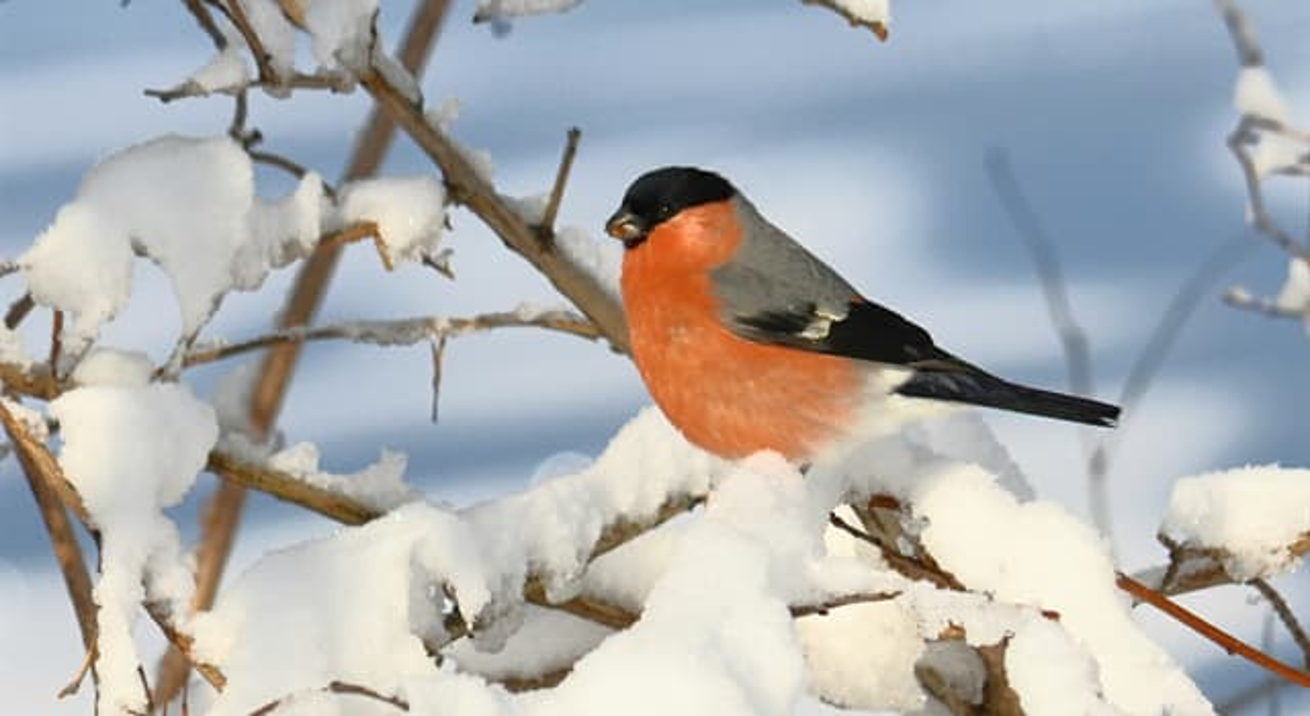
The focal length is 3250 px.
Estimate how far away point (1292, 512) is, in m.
0.81
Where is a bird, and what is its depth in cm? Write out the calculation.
Position in the image: (774, 330)
Endpoints: (606, 232), (1114, 424)
Size in the image = √((1114 − 606)² + (424 − 232)²) = 543 px
Actual size ≈ 15.3 cm
Distance from the camera = focal length × actual size / size in the image = 3250 × 15.3 / 543 = 91.6 cm
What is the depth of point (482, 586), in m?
0.76
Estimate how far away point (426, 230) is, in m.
0.85
